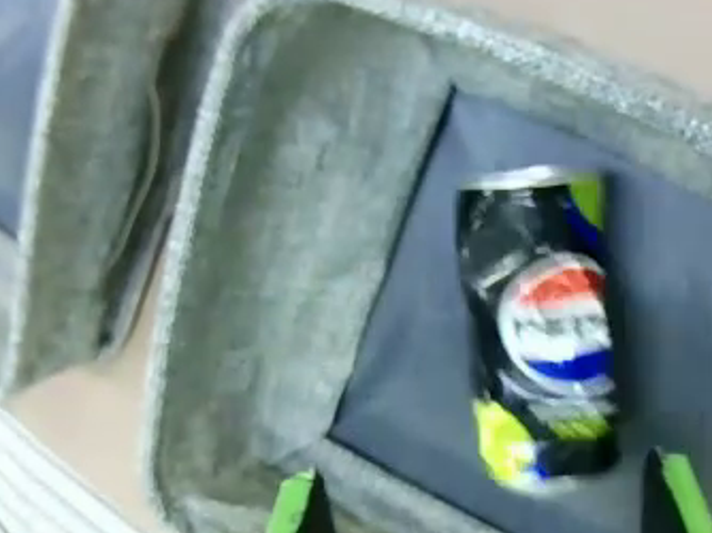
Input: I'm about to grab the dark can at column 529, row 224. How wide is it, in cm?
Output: 4.7 cm.
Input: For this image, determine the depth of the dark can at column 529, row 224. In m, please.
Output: 0.258 m.
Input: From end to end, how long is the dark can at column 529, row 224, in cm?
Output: 11.2 cm.
